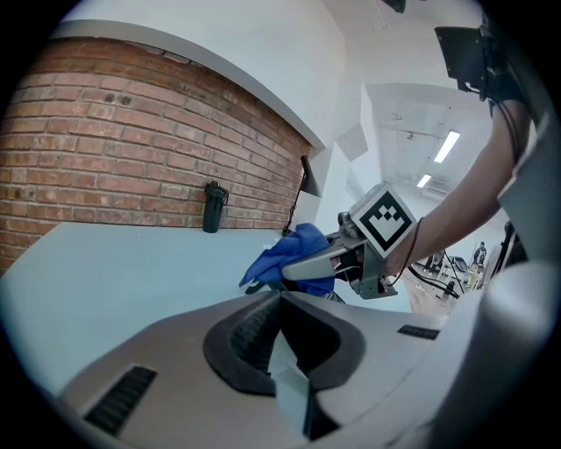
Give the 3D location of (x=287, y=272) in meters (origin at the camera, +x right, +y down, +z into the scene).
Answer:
(0.010, 0.068, 0.178)

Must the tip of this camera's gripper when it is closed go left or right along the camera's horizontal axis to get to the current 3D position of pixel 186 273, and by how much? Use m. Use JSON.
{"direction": "left", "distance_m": 0.223}

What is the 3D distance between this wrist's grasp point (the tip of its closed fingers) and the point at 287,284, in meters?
0.097

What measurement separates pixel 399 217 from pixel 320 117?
0.912m

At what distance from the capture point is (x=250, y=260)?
405mm

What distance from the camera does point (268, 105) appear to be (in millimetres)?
537

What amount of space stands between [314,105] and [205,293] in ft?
3.353

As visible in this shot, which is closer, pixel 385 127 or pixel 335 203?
pixel 335 203

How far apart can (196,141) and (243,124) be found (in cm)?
24.1

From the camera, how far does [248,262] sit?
0.390 meters

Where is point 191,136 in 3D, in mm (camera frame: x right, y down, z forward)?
(-347, -340, 403)

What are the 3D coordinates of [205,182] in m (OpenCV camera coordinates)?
(-0.319, -0.173, 0.505)

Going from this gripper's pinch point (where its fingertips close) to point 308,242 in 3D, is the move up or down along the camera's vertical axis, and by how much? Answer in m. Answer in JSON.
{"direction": "up", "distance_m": 0.026}

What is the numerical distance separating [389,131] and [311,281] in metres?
4.067

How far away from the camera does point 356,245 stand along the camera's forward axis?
14.1 cm

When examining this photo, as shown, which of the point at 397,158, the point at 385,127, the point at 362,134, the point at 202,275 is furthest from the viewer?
the point at 397,158

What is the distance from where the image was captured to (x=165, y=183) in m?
0.391

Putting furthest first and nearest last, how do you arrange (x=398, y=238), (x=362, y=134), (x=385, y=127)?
(x=385, y=127), (x=362, y=134), (x=398, y=238)

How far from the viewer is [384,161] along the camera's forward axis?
11.236 ft

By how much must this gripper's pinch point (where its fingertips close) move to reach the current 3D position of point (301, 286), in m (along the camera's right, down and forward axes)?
(0.023, 0.043, 0.081)

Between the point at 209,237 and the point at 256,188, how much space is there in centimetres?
36.3

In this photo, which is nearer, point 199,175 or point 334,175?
point 199,175

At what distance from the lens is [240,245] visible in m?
0.501

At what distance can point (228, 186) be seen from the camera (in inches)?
23.08

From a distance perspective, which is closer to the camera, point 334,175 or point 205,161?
point 205,161

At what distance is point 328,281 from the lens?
0.180 m

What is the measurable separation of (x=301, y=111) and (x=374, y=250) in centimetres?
78.2
